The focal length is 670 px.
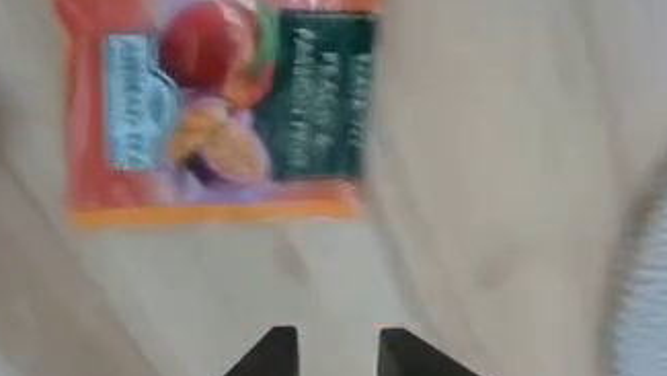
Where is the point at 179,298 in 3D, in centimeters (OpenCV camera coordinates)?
(-4.3, 3.1, 18.2)

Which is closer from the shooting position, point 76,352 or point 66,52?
point 66,52

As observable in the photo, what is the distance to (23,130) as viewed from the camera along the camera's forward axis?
0.520ft

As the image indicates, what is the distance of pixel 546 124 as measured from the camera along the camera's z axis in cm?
18.8

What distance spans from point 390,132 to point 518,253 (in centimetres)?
5.6

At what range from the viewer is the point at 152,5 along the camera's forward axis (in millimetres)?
155

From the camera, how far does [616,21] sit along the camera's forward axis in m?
0.182

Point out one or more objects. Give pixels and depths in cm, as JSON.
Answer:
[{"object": "orange sachet", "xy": [214, 91], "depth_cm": 16.5}]

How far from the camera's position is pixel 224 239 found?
0.179 metres

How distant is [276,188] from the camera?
0.580 ft

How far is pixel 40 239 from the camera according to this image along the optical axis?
0.551 ft

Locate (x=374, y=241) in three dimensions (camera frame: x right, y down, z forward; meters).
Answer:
(0.011, 0.015, 0.189)

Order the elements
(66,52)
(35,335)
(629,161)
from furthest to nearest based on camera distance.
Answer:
(629,161)
(35,335)
(66,52)

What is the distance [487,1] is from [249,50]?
0.199ft

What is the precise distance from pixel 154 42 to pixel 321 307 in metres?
0.086

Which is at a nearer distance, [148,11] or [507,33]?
[148,11]

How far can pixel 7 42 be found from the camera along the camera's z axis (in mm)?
151

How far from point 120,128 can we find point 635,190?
146 mm
